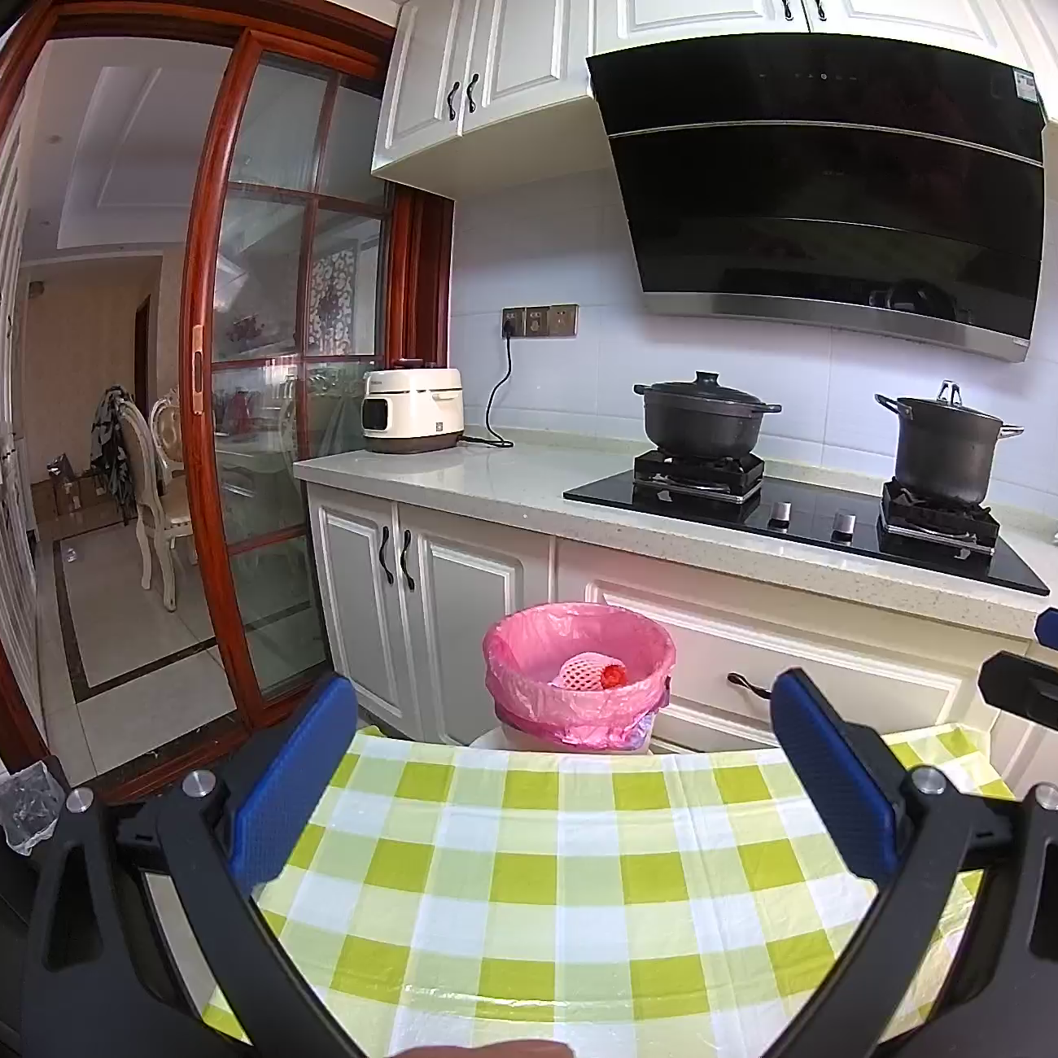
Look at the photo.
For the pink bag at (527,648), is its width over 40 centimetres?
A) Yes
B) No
B) No
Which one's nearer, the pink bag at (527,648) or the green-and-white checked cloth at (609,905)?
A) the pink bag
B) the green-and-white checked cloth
B) the green-and-white checked cloth
